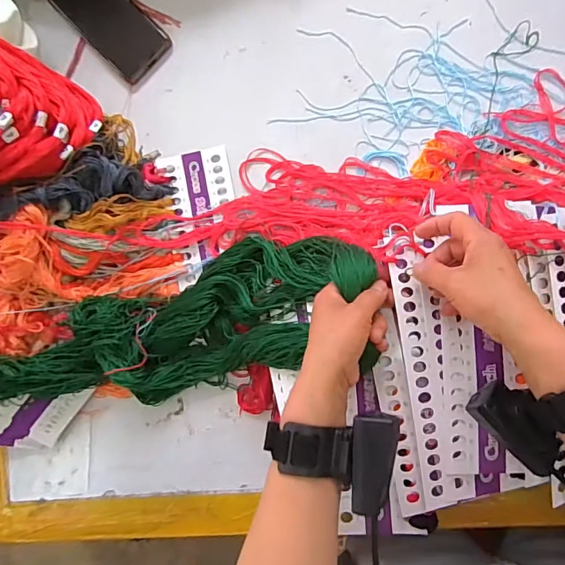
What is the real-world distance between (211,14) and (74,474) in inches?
23.11

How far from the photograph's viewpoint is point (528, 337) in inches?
11.46

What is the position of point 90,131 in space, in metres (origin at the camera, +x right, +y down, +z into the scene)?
(-0.216, -0.175, 0.536)

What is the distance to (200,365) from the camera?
529 mm

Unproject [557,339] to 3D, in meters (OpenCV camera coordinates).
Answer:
(0.189, 0.039, 0.285)

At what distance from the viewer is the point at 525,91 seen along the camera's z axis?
1.501 ft

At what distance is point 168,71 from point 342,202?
27.3 centimetres

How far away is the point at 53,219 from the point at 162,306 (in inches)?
5.86

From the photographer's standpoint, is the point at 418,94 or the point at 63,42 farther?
the point at 63,42

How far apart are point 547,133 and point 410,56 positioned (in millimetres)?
177

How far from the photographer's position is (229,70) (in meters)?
0.541

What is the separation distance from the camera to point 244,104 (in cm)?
53.6

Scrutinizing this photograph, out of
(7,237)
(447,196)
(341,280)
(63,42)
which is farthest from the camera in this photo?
(63,42)

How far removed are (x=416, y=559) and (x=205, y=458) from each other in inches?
10.89

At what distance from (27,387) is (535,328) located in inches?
20.82

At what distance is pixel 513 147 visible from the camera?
45.2cm

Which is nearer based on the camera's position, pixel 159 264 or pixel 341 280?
pixel 341 280

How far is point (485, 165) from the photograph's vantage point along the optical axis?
0.451 m

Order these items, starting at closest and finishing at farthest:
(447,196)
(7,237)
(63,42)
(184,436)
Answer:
(447,196) → (7,237) → (184,436) → (63,42)

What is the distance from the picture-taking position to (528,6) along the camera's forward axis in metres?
0.459

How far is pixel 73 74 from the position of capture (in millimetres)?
568

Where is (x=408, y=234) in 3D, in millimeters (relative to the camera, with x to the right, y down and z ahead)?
(117, -45, 396)
